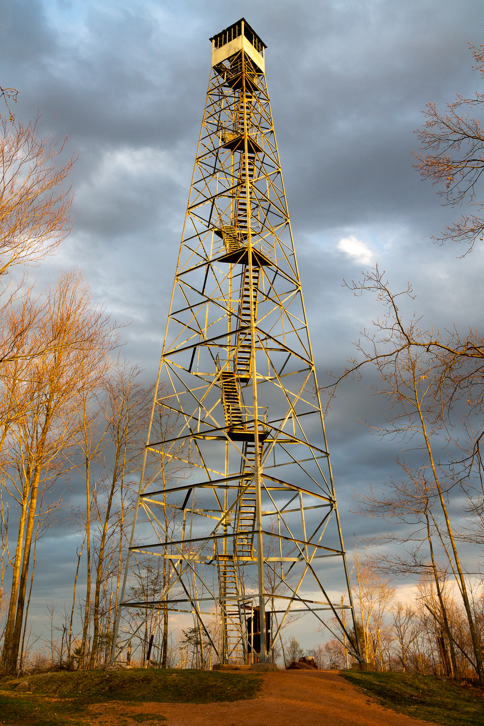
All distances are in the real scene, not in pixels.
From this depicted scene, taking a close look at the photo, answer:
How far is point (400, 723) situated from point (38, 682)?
329 inches

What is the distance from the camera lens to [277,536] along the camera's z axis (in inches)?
474

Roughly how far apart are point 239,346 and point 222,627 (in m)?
8.58

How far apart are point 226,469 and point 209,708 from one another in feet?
26.9

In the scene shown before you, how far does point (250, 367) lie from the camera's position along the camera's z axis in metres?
14.0

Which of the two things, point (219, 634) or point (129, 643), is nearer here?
point (129, 643)

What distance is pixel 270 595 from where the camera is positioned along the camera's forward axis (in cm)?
1046

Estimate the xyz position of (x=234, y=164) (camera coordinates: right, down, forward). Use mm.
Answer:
(-288, -7888, 20625)

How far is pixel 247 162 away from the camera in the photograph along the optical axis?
17.6 m

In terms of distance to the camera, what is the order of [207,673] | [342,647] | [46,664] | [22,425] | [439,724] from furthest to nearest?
[342,647] → [46,664] → [22,425] → [207,673] → [439,724]

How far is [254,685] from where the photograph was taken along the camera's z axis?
10.8m

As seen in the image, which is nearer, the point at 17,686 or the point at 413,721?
the point at 413,721

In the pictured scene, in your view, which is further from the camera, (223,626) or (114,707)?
(223,626)

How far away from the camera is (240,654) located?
23.2m

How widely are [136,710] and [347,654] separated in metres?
5.76

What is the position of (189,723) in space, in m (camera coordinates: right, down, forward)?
(-0.91, 6.28, 9.02)

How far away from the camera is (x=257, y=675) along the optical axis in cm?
1145

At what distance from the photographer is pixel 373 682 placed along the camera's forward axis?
1190 cm

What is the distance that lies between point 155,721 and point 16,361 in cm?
901

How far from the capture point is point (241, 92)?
70.1 feet

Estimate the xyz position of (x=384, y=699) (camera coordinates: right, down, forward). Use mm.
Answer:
(3009, 7105, 10961)

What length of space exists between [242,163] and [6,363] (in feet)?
39.0

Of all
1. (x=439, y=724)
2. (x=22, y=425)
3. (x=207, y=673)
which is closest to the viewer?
(x=439, y=724)
